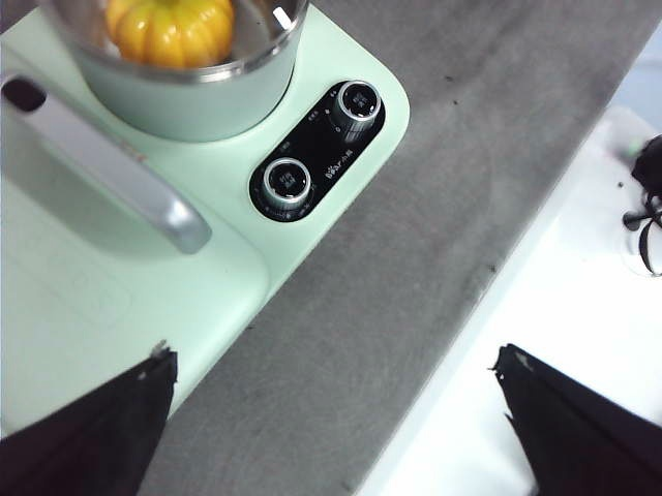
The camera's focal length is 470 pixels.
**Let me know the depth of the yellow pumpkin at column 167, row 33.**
~0.283 meters

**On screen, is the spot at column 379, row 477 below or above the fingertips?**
below

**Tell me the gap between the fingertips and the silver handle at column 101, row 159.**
~0.198 meters

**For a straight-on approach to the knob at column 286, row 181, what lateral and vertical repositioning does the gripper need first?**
0.038 meters left, 0.001 meters up

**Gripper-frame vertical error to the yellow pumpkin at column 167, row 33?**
0.093 meters up

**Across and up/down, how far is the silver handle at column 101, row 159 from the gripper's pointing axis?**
0.128 meters left, 0.027 meters up

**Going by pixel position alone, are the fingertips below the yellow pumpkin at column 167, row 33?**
yes

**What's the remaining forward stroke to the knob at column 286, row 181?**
~0.216 meters

